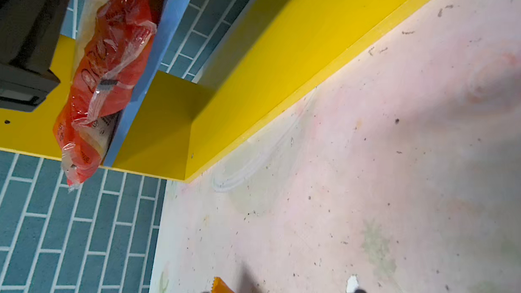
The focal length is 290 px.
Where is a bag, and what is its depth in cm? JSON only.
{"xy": [110, 68], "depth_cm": 23.3}
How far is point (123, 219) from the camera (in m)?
0.674
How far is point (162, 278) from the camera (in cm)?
54.8
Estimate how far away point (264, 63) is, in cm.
35.6
